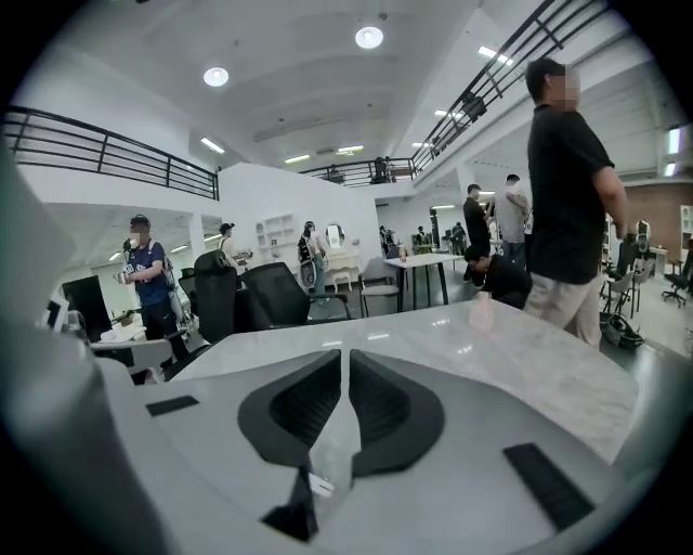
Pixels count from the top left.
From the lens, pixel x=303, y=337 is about 1.6 ft away.
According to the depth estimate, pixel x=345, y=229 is 10.2 ft from the camera.
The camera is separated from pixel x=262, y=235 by 10.1 ft.
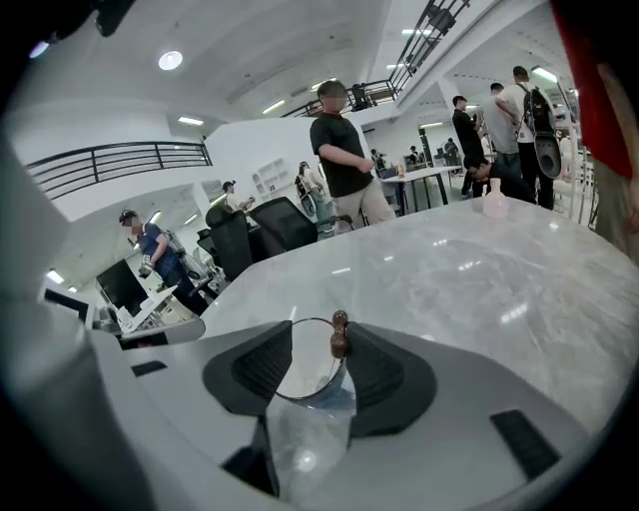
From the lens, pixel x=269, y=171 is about 9.4 ft away.
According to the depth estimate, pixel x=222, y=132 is 8.5 ft from the camera.
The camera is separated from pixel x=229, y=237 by 3.0 ft.
